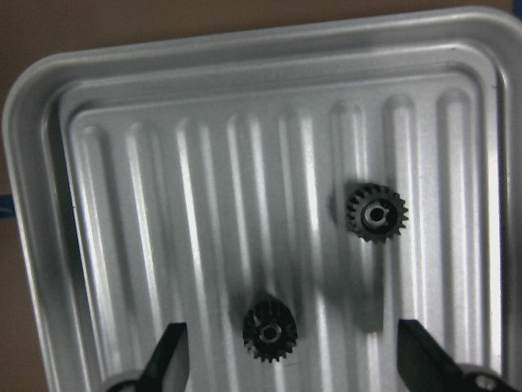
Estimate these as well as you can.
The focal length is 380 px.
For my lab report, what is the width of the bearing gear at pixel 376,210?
Probably around 2.1 centimetres.
